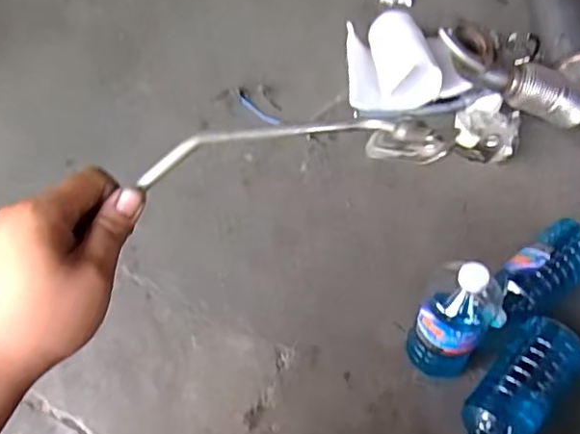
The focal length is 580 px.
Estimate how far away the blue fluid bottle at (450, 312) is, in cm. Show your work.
Edge pixels: (494, 277), (416, 367)
Real size: about 17.4 cm
Size in the image = sqrt((494 - 416)^2 + (367 - 277)^2) = 119 px
Depth = focal length * real size / size in the image = 580 * 17.4 / 119 = 84.8 cm
